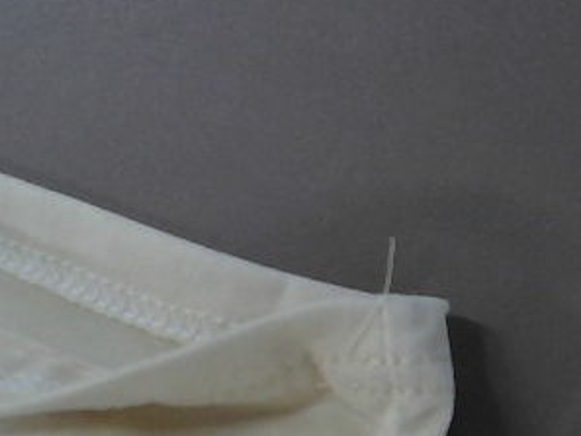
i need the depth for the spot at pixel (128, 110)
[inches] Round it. 8 in
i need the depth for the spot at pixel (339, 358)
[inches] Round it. 7 in
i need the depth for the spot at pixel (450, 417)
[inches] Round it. 7 in
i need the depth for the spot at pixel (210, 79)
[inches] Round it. 8 in
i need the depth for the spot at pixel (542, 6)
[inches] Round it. 7 in
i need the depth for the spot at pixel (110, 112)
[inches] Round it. 8 in
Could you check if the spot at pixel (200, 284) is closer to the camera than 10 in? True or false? true
